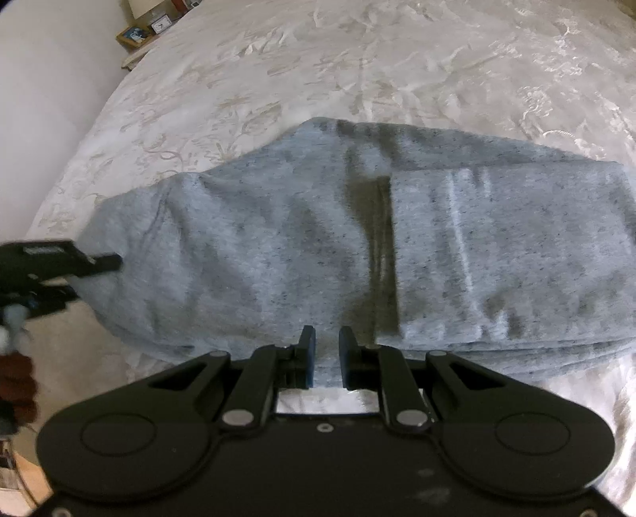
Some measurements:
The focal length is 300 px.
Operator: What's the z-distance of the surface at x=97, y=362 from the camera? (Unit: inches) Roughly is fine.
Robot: The camera is 10 inches from the surface at x=97, y=362.
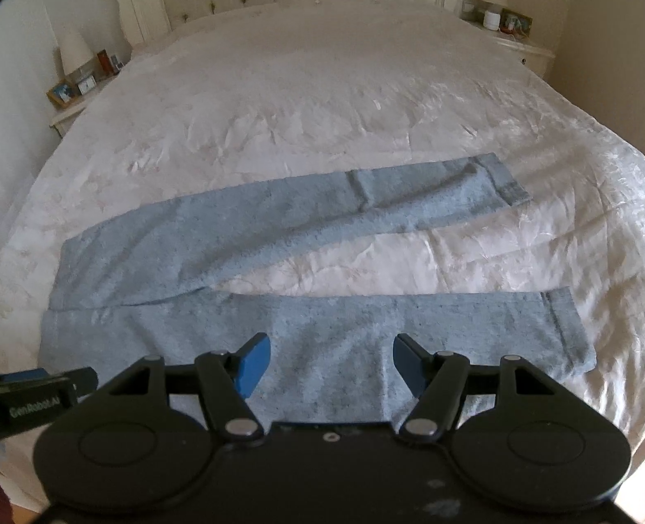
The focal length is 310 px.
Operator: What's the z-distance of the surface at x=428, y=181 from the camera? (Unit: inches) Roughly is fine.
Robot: The camera is 19 inches from the surface at x=428, y=181.
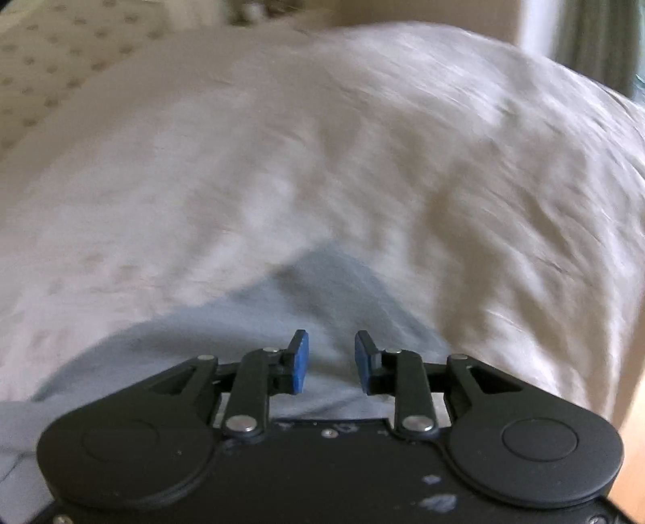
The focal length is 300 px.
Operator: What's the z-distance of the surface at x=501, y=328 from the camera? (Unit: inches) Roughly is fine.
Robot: The camera is 8 inches from the surface at x=501, y=328.
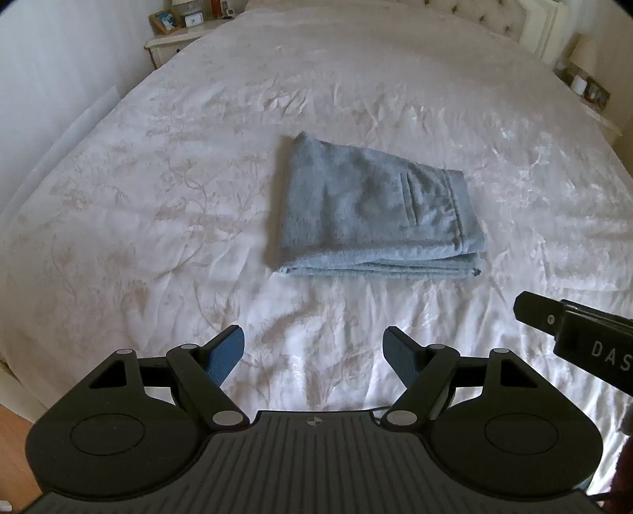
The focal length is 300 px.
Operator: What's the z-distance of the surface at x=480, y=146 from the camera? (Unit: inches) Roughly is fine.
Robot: The camera is 21 inches from the surface at x=480, y=146.
